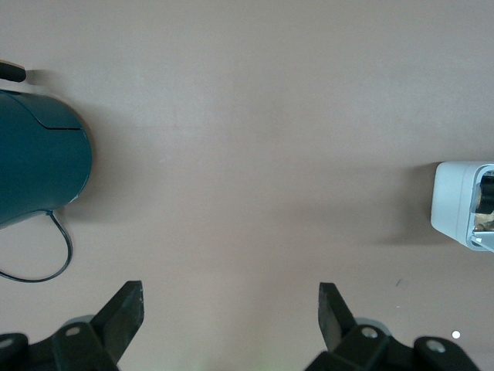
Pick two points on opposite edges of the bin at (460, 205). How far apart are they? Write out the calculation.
Actual size ≈ 14.8 cm
Opposite edges: (461, 161), (461, 243)
Size in pixels = 243 - 161 = 82 px
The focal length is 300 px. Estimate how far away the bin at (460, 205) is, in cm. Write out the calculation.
Distance from the camera = focal length × actual size / size in pixels = 300 × 14.8 / 82 = 54.1 cm
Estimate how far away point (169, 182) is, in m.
0.611
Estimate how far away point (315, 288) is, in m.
0.650
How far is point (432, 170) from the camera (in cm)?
60.3
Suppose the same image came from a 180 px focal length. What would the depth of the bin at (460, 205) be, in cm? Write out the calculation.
Distance from the camera = focal length × actual size / size in pixels = 180 × 14.8 / 82 = 32.5 cm
